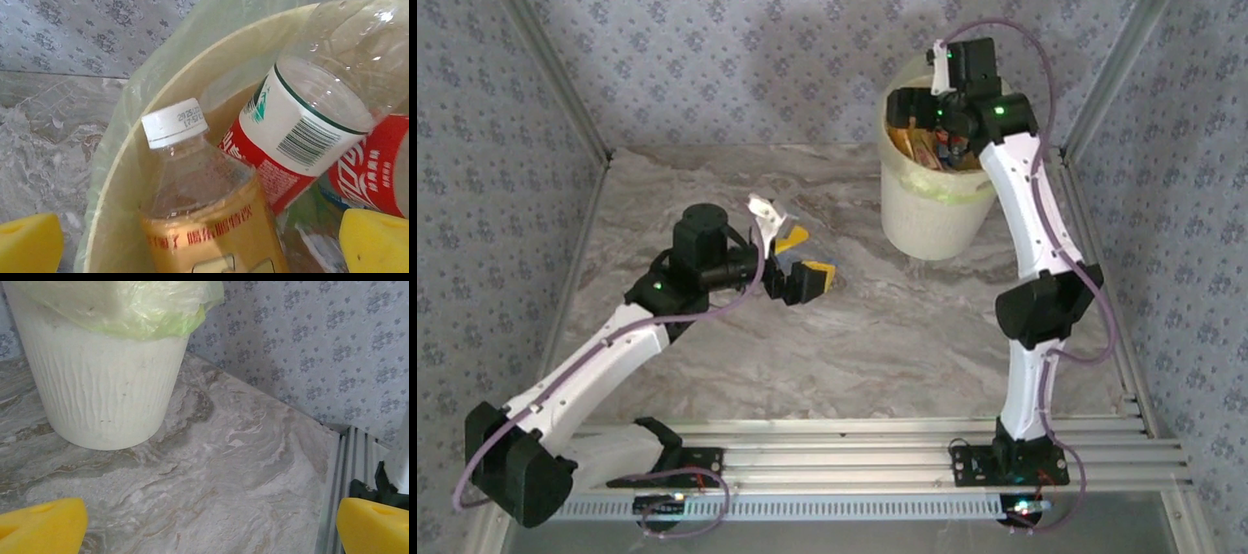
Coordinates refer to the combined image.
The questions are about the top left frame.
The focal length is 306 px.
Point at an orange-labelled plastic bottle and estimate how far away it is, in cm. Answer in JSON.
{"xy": [204, 219], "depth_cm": 12.9}
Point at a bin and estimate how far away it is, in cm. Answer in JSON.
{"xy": [115, 188], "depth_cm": 14.8}
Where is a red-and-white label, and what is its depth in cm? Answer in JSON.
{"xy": [299, 134], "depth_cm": 15.3}
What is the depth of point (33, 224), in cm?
8.1
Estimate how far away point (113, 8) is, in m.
0.400
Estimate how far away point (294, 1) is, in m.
0.171
